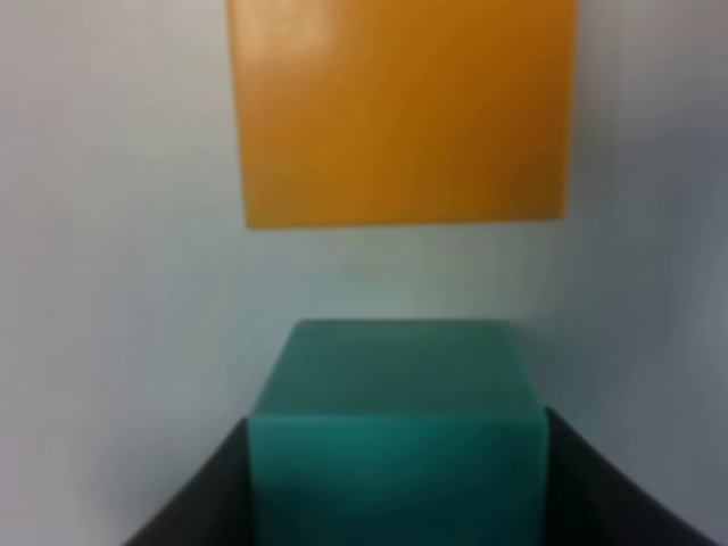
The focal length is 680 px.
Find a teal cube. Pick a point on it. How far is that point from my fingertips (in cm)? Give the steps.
Where the fingertips would meet: at (388, 453), depth ≈ 12.0 cm
Teal cube: at (398, 432), depth ≈ 9.9 cm
Forward = object depth - fingertip depth = 9.9 - 12.0 = -2.1 cm
Right of the fingertips ≈ 0.1 cm
Down from the fingertips ≈ -0.8 cm
Distance = √(forward² + right² + down²) = √((-2.1)² + 0.1² + (-0.8)²) = 2.2 cm
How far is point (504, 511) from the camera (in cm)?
10.2
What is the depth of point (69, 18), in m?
0.116
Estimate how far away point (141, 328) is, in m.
0.129
